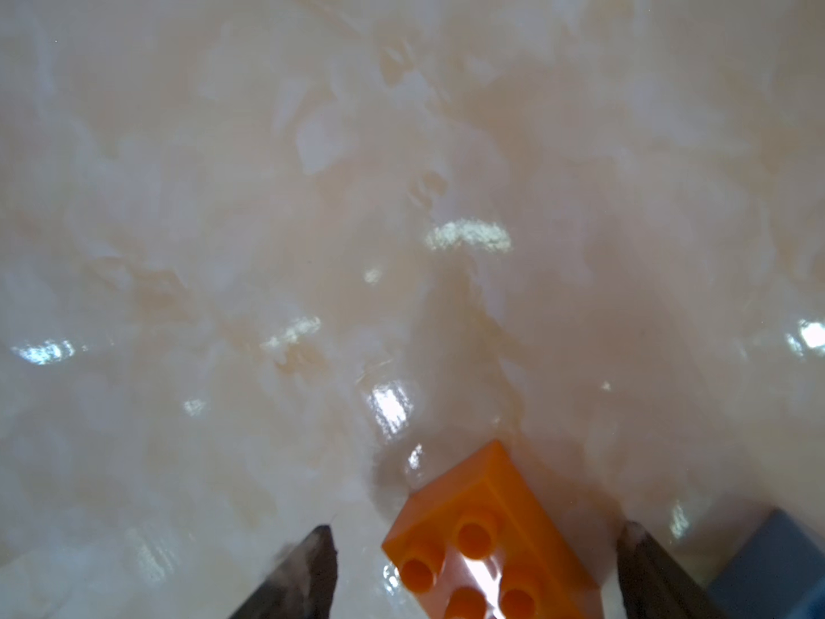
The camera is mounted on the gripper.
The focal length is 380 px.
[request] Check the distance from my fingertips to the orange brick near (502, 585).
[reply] Estimated at 1.4 cm.
